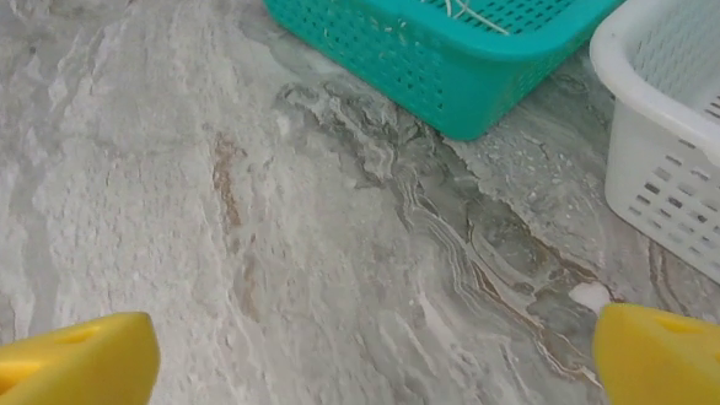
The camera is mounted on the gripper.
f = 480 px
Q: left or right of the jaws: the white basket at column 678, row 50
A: right
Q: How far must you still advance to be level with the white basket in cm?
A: 19.3
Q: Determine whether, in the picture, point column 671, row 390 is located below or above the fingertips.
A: below
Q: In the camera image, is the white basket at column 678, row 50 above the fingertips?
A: yes
